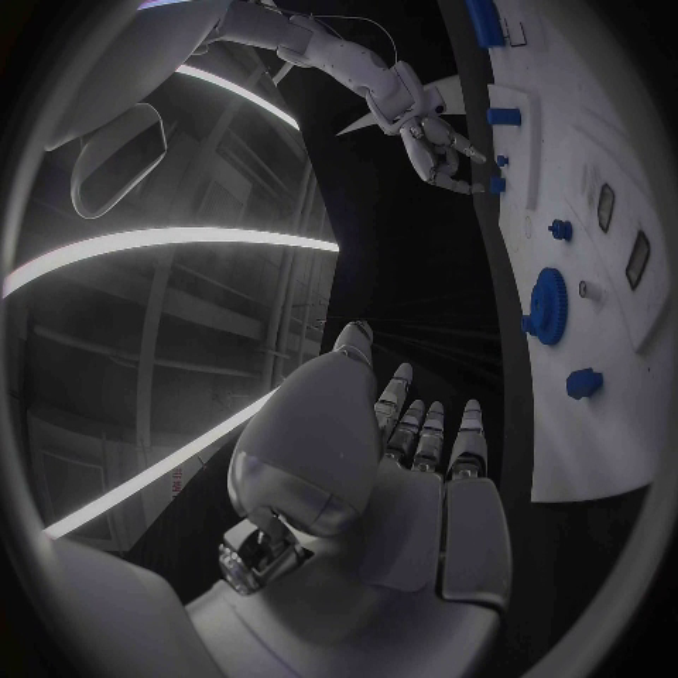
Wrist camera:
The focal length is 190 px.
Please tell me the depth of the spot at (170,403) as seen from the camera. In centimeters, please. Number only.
151.8

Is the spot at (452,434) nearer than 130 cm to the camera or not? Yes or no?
Yes

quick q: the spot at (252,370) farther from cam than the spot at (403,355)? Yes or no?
Yes

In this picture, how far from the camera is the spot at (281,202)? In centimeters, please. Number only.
233.1

